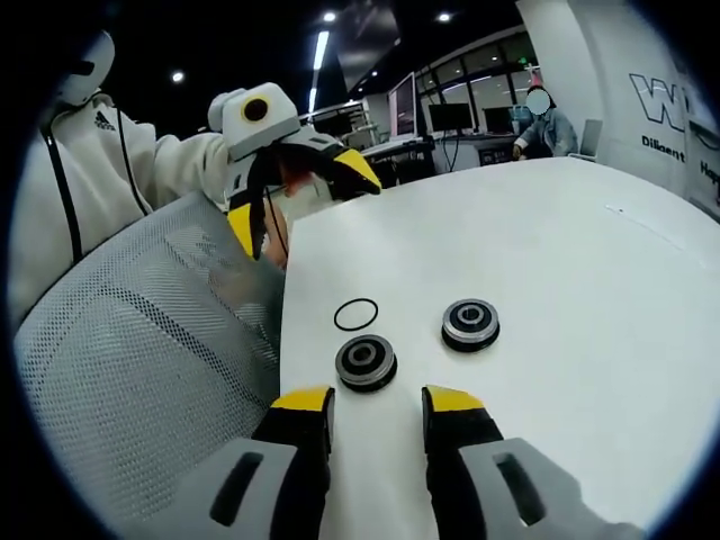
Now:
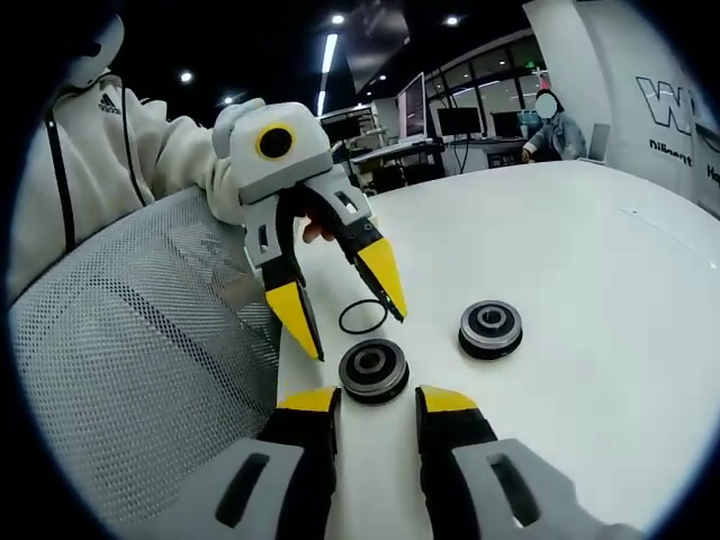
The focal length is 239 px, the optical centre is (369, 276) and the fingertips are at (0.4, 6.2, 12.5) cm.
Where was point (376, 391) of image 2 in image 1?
[368, 381]
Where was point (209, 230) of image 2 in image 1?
[206, 232]
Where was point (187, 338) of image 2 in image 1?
[195, 340]
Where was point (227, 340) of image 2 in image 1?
[229, 339]
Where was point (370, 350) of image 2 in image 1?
[362, 345]
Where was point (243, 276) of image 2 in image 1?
[239, 276]
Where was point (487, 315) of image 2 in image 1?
[467, 313]
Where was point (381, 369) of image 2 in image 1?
[372, 361]
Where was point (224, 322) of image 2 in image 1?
[225, 322]
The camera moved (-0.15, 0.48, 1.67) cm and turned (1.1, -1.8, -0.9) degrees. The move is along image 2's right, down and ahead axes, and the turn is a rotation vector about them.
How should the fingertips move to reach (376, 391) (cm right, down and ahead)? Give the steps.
Match in image 1: (368, 381)
Lens distortion: small
Corrected for the turn = (368, 381) rotated by (-1.1, 1.8, 0.9) degrees = (374, 387)
Disparity in y = 387 − 391 = -4 px, too small to triangulate
Depth ≈ 12.3 cm
Right of the camera ≈ 0.4 cm
Down from the camera ≈ 6.5 cm
Offset = (right, down, depth) − fingertips = (0.4, 6.5, 12.3) − (0.4, 6.2, 12.5) = (0.0, 0.3, -0.2) cm
Is that point where the fingertips would close? yes
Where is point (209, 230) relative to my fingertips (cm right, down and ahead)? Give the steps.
Match in image 1: (206, 232)
Lens distortion: too large to triangulate
Depth ≈ 23.6 cm
Right of the camera ≈ -19.1 cm
Down from the camera ≈ -5.6 cm
Offset = (right, down, depth) − fingertips = (-19.1, -5.6, 23.6) − (0.4, 6.2, 12.5) = (-19.5, -11.8, 11.1) cm
Is that point where the fingertips would close? no
